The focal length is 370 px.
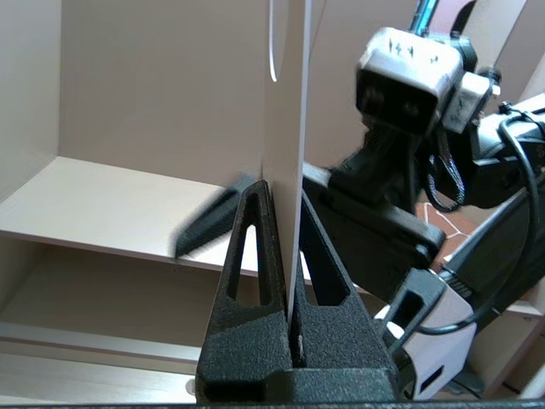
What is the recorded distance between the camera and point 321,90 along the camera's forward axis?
4.024 ft

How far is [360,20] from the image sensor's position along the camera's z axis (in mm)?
1159

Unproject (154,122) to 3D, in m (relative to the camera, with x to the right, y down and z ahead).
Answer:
(-0.396, -0.271, 1.209)

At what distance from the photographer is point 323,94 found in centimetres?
123.6

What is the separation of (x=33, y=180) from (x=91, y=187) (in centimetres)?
15.6

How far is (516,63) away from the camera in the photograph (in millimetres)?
1302

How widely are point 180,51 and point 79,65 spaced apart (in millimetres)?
313

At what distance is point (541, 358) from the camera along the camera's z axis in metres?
1.312

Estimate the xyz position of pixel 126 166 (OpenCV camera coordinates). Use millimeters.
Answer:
(-512, -131, 1255)

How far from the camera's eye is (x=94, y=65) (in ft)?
3.605

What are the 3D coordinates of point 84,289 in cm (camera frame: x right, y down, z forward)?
(-60.5, 27.6, 113.5)

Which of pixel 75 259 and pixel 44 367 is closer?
pixel 44 367

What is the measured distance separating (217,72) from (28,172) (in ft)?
2.095

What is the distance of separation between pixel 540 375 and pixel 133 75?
1.565m

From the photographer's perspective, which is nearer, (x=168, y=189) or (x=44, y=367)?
(x=44, y=367)

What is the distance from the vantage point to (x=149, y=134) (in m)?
1.223

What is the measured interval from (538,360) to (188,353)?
116.9 centimetres

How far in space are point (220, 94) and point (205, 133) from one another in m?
0.141

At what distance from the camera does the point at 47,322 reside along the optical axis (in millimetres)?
986

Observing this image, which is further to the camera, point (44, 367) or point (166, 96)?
point (166, 96)

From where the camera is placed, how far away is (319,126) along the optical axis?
1.291 meters
